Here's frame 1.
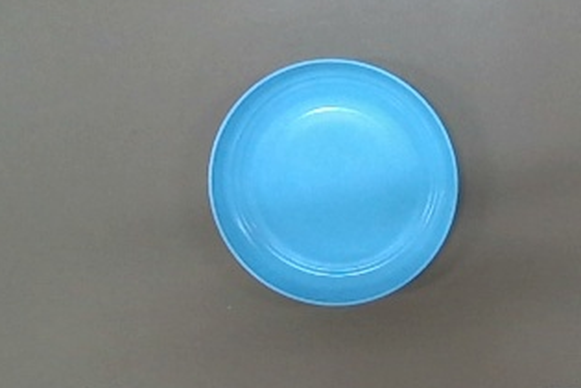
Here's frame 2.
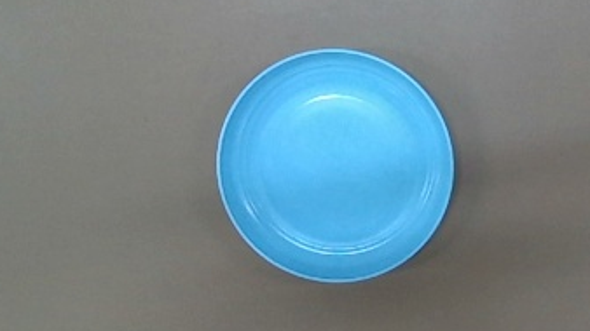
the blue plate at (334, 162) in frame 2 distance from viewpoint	58.0 centimetres
